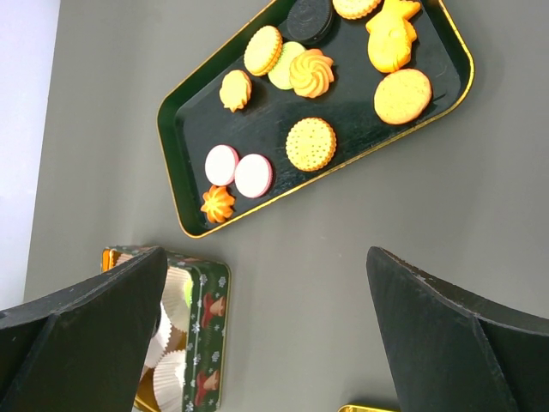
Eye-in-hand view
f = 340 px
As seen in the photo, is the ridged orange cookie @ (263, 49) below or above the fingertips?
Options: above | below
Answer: above
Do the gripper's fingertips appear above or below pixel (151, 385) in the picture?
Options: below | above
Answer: above
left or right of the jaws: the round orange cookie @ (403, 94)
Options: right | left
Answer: right
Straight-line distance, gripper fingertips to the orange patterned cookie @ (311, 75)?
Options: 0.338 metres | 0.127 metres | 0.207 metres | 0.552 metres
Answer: 0.207 metres
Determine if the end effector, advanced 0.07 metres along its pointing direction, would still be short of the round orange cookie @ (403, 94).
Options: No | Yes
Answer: Yes
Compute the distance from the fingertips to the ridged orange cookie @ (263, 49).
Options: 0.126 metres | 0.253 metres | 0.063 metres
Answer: 0.253 metres
